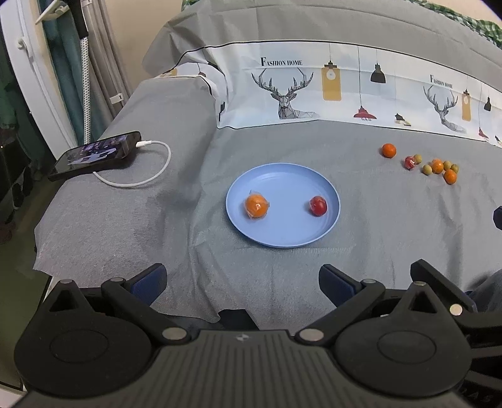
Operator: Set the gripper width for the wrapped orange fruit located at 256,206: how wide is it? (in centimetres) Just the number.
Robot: 3.9
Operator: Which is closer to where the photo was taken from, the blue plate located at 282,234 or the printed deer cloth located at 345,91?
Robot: blue plate
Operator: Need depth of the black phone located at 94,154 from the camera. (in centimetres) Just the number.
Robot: 28.8
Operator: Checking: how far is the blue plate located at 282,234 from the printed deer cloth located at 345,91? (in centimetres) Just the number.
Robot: 55.3
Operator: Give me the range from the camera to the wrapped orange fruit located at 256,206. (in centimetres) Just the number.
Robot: 37.9
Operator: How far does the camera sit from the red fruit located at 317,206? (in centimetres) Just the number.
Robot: 38.2
